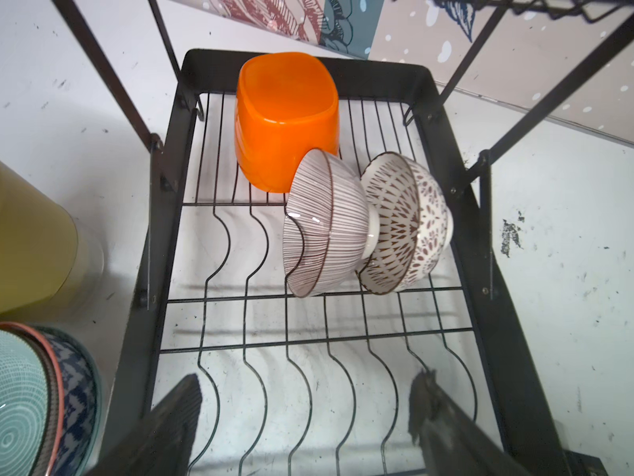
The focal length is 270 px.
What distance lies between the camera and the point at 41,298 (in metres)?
0.186

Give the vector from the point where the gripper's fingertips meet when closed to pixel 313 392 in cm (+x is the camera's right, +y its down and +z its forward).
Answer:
(0.1, 7.3, 13.2)

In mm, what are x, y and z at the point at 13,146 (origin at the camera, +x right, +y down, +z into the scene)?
(-340, -95, 284)

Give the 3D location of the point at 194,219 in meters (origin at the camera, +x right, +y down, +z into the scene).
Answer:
(-0.129, -0.018, 0.276)

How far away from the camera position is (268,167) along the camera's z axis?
0.252m

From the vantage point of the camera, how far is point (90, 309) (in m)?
0.235

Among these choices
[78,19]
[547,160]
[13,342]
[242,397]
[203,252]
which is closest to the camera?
[78,19]

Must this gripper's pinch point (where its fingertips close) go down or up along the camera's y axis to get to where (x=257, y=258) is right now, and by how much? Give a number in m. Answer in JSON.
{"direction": "up", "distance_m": 0.030}

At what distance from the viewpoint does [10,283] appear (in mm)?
161

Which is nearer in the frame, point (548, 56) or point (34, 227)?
point (34, 227)

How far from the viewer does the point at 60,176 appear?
10.98 inches

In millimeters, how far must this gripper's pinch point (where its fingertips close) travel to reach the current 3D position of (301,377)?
149

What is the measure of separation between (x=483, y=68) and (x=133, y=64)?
519 mm

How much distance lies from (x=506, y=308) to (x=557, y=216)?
219 mm

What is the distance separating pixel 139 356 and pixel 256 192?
0.175 m

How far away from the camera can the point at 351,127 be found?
34.9cm

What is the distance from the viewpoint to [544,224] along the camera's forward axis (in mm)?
344

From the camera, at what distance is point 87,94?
0.326 meters

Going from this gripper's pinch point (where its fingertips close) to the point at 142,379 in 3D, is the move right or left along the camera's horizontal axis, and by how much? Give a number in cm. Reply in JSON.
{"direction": "left", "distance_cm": 12.1}

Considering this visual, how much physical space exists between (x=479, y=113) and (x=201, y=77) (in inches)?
15.42

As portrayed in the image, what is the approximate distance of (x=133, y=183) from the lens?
0.944 feet

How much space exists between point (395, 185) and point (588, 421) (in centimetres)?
27.7

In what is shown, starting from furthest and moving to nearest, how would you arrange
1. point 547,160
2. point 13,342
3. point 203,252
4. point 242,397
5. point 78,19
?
1. point 547,160
2. point 203,252
3. point 242,397
4. point 13,342
5. point 78,19

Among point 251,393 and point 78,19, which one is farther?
point 251,393

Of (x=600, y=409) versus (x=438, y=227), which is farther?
(x=600, y=409)

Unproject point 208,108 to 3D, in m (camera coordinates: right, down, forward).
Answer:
(-0.140, -0.156, 0.336)

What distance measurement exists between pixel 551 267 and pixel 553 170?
0.147m
